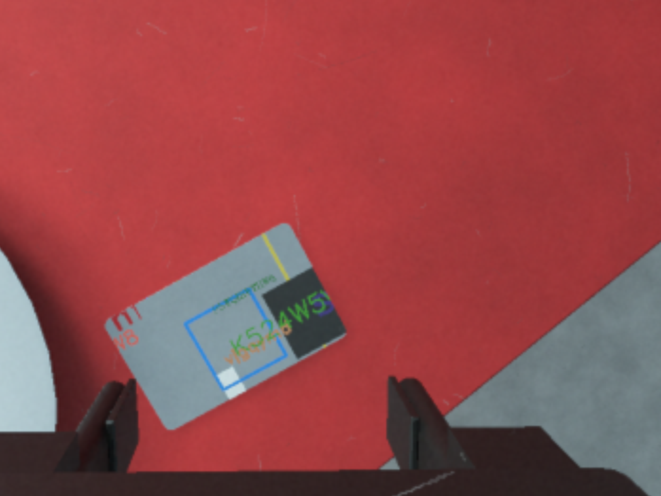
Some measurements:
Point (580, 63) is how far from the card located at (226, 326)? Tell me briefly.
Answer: Roughly 0.177 m in a straight line.
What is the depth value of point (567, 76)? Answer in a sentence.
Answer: I'd say 0.263 m.
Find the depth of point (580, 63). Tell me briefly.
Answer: 0.263 m or so.
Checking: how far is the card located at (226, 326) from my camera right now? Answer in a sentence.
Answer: It's 0.250 m away.
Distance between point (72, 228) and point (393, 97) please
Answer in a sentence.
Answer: It comes to 0.138 m.
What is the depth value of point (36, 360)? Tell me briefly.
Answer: Somewhere near 0.225 m.
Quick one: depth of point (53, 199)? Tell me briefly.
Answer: Estimated at 0.234 m.
